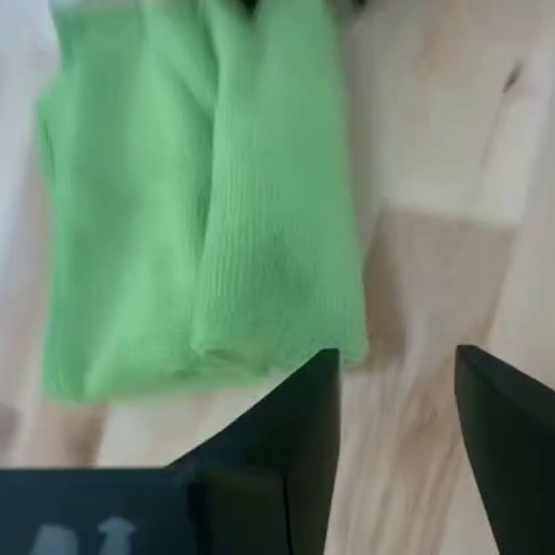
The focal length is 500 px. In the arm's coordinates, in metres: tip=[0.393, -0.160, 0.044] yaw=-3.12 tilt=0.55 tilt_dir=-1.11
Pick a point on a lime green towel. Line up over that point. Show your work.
Lime green towel: pixel (218, 330)
Spot straight below the gripper: (423, 364)
Error right in the picture ≈ -0.056 m
Error up in the picture ≈ 0.010 m
Picture right, in the arm's axes = (cos(yaw), sin(yaw)) = (cos(-3.12), sin(-3.12)) = (-1.000, -0.022)
Picture up, in the arm's axes = (-sin(yaw), cos(yaw)) = (0.022, -1.000)
Move = error right × picture right + error up × picture up = -0.056 × (-1.000, -0.022) + 0.010 × (0.022, -1.000) = (0.056, -0.009) m
New position = tip + move = (0.393, -0.160) + (0.056, -0.009) = (0.449, -0.169) m
Length of the move = √(0.056² + (-0.009)²) = 0.057 m
Lined up to begin with (within 0.02 m)? 0.057 ≥ 0.02, so no
